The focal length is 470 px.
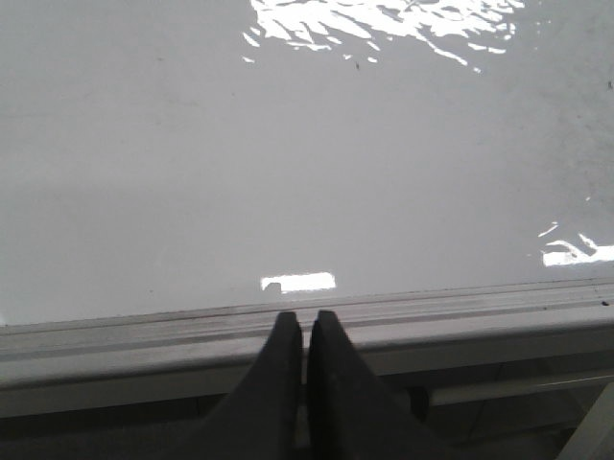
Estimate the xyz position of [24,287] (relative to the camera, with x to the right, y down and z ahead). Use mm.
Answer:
(-97, 26, 164)

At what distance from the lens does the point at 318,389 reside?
0.298 feet

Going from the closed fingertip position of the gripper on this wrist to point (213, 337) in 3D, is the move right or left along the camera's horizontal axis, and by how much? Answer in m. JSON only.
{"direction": "left", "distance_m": 0.033}

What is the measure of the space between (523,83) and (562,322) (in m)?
0.101

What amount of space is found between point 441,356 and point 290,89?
4.74 inches

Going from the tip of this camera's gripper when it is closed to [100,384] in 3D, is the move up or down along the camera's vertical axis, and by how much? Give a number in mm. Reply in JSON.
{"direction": "down", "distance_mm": 24}

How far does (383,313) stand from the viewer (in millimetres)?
178

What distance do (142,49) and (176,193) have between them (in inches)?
2.19

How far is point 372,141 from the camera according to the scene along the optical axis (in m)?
0.191

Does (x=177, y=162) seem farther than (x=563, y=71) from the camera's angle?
No

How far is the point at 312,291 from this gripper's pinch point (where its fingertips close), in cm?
6.3

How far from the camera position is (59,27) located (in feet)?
0.572

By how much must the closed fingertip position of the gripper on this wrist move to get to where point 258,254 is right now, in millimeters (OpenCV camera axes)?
(-18, -17, 62)

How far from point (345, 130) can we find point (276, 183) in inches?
1.40

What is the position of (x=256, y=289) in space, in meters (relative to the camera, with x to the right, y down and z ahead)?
(-0.019, 0.030, 0.176)

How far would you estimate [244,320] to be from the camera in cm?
17.2

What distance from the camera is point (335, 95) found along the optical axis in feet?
0.624

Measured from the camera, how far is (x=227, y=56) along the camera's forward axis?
184mm

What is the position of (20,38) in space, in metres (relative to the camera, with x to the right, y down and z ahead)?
(-0.103, -0.062, 0.172)

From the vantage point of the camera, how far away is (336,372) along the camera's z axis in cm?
8.4

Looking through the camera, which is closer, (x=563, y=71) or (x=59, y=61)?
(x=59, y=61)

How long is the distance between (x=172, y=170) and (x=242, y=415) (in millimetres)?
122

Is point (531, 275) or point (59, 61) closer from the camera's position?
point (59, 61)

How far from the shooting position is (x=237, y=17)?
0.186 meters

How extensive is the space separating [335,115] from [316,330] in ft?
0.357
